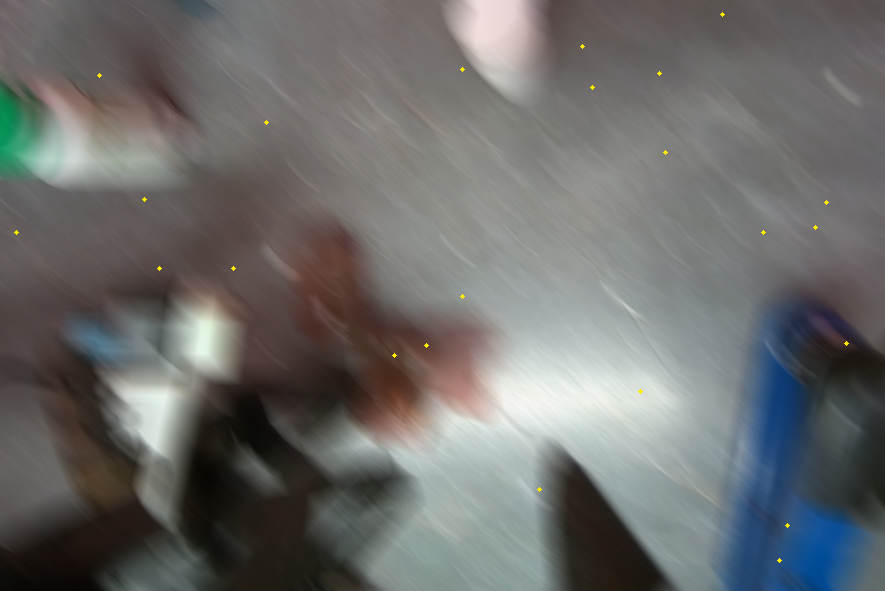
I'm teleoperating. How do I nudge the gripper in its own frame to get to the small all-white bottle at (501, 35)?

0.032 m right, 0.071 m up, 0.136 m forward

